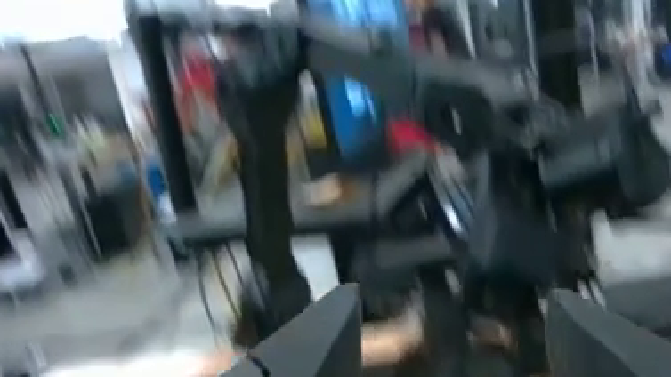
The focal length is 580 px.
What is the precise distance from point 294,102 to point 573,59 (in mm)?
263

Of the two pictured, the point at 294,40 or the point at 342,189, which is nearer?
the point at 294,40

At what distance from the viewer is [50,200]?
3986 millimetres

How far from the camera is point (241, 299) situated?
635mm

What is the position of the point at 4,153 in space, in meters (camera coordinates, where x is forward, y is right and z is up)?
(3.892, -2.059, 0.212)

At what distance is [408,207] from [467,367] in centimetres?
64.1

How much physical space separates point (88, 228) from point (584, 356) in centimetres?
427.2

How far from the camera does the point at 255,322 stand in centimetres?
62.8

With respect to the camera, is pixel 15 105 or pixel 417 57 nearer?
pixel 417 57

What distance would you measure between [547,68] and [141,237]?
3.941 metres

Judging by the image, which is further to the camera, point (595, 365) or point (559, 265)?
point (559, 265)

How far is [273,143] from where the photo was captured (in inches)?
22.56

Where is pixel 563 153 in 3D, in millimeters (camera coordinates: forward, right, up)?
(385, 158, 24)

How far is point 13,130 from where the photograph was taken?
387.2cm

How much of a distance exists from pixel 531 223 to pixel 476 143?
7.4cm

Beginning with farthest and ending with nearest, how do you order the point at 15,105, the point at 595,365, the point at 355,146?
the point at 15,105 → the point at 355,146 → the point at 595,365

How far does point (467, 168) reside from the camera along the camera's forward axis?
42.7 centimetres

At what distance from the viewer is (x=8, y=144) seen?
3884 millimetres

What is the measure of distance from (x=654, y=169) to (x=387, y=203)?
0.616 metres

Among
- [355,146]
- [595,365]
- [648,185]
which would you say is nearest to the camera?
[595,365]

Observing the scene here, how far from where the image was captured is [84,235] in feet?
13.243

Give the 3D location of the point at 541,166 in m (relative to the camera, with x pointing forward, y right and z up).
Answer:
(0.390, 0.145, 0.016)

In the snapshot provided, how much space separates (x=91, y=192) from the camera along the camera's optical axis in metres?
3.988
